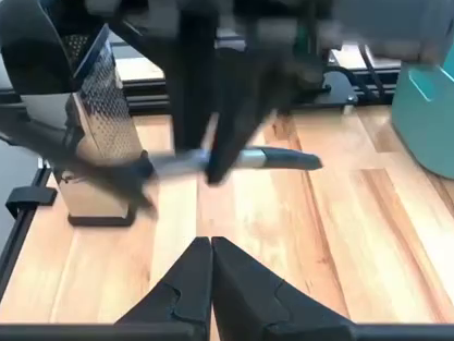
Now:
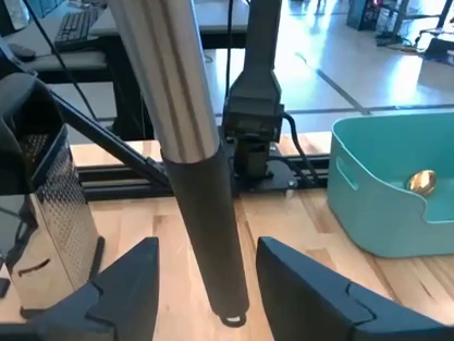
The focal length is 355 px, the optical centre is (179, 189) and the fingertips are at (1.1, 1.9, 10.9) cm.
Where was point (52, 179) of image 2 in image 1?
[97, 89]
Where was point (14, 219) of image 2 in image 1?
[61, 125]
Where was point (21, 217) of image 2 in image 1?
[67, 124]
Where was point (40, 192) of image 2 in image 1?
[85, 101]
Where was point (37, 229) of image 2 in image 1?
[83, 137]
